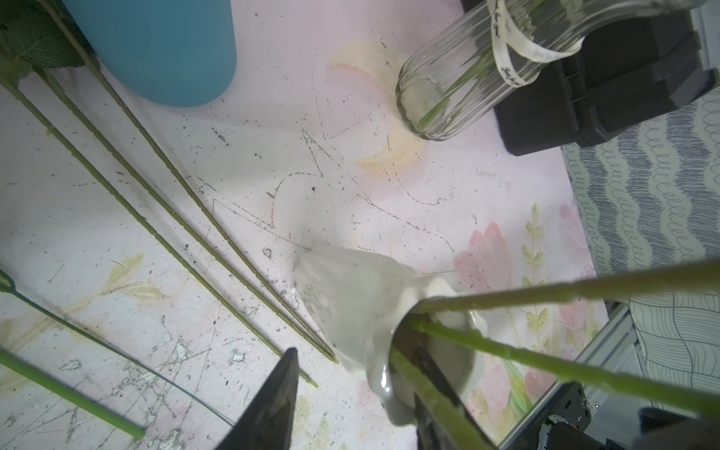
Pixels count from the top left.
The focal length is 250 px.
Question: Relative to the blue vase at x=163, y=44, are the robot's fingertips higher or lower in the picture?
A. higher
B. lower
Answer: B.

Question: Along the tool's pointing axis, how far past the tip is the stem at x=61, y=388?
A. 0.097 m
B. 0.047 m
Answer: B.

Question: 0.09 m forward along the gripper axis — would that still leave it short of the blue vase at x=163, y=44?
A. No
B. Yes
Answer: B.

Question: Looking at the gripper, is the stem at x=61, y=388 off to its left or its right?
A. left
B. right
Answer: A.

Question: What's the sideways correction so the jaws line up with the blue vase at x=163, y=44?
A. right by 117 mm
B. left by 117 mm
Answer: B.

